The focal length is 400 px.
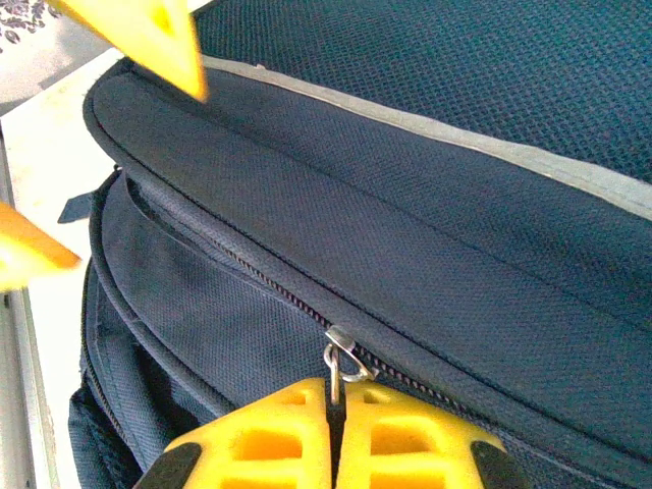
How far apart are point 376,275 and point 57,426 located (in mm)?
233

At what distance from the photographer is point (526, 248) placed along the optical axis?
0.084m

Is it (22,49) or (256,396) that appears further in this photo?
(22,49)

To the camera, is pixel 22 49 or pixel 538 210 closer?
pixel 538 210

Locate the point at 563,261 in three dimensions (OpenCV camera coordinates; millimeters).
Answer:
(49, 3, 82)

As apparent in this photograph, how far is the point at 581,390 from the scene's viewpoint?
65 millimetres

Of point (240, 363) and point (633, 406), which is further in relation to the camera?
point (240, 363)

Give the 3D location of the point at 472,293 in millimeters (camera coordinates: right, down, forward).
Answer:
(28, 9, 77)

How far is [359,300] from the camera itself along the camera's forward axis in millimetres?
81

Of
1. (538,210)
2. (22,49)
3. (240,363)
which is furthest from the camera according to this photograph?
(22,49)

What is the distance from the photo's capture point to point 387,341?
0.075 m

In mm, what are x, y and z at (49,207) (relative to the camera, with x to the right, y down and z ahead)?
(-237, -36, 340)

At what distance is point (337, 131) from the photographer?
0.113m

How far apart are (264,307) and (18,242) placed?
0.058 m

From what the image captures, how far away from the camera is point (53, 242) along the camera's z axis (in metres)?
0.093

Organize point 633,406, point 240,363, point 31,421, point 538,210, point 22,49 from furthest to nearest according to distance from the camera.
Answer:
point 22,49 → point 31,421 → point 240,363 → point 538,210 → point 633,406

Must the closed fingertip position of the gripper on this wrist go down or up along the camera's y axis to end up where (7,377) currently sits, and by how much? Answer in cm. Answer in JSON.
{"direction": "down", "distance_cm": 4.7}

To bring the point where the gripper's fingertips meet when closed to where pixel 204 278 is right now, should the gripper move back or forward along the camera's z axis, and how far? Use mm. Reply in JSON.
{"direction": "forward", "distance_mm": 31}

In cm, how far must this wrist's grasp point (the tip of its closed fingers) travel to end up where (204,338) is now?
4.3

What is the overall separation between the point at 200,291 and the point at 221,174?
1.46 inches

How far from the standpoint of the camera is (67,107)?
1.420 ft

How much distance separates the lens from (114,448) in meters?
0.148

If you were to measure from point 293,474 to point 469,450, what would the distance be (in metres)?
0.027

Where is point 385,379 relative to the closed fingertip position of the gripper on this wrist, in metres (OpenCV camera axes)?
(0.012, -0.008, -0.010)

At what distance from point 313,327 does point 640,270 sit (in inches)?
2.84

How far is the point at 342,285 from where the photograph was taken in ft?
0.277

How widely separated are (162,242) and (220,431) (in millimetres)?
83
